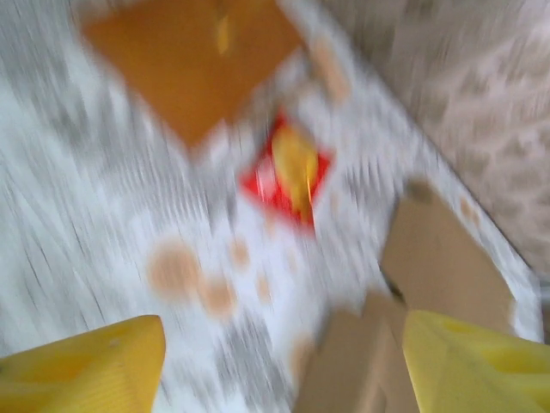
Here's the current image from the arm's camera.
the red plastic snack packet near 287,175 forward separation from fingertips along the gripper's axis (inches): 8.8
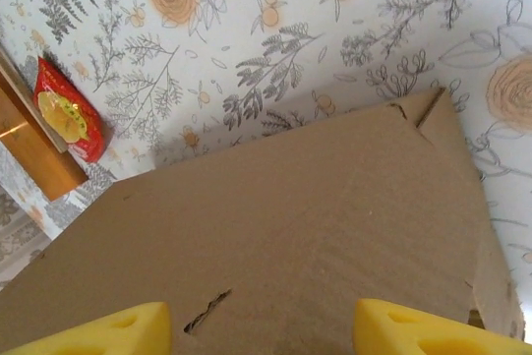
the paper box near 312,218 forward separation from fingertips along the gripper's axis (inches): 2.0
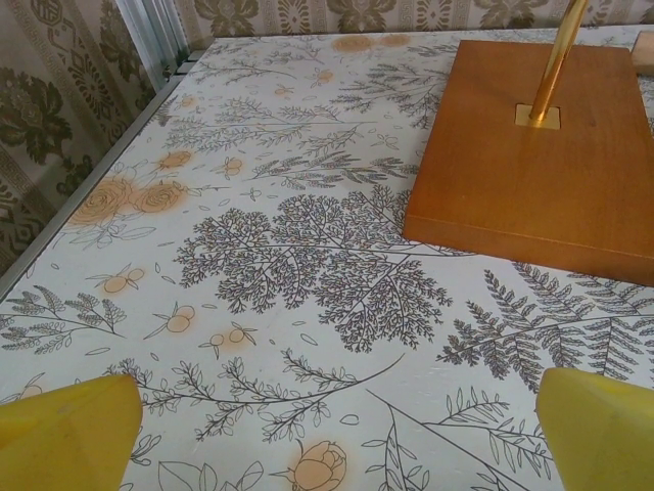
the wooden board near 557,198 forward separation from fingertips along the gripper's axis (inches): 4.6
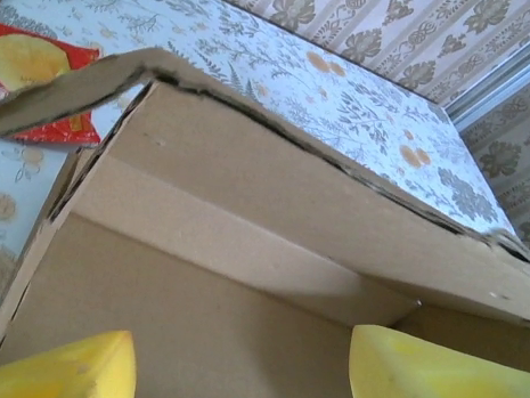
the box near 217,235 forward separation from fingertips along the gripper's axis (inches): 6.5
